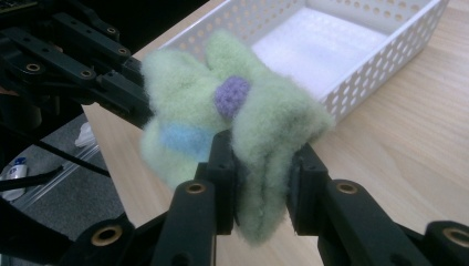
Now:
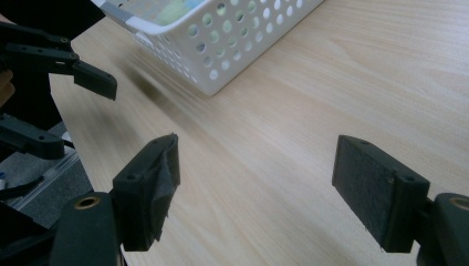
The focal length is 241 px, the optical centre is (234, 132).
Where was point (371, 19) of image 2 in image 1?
[423, 128]
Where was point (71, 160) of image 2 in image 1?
[91, 151]
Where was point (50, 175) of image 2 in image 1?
[69, 166]
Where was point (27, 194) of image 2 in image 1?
[47, 183]
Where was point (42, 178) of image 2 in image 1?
[62, 168]
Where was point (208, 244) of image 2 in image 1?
out of view
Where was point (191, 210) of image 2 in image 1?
out of view
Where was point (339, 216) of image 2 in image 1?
out of view
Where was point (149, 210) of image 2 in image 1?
on the gripper
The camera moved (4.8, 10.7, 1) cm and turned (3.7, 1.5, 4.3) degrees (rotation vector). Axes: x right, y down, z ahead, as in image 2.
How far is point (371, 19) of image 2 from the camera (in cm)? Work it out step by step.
Same point in image 1: (423, 128)
Lens distortion: small
Corrected for the turn = (423, 128) rotated by (-3.7, -1.5, -4.3) degrees = (413, 130)
Disparity in y = 130 − 19 = 111 px
Pixels from centre = 130 − 132 = -2 px
Depth = (focal length × move down − pixels from centre × move ahead) / disparity = (241 × 10.7 − (-2) × 1) / 111 = (2578.7 − (-2)) / 111 = 2580.7 / 111 = 23.2 cm
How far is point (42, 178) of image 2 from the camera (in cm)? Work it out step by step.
Same point in image 1: (62, 168)
Lens distortion: small
Corrected for the turn = (62, 168) rotated by (-3.7, -1.5, -4.3) degrees = (54, 198)
Disparity in y = 198 − 178 = 20 px
Pixels from centre = 198 − 132 = 66 px
Depth = (focal length × move down − pixels from centre × move ahead) / disparity = (241 × 10.7 − 66 × 1) / 20 = (2578.7 − 66) / 20 = 2512.7 / 20 = 125.6 cm
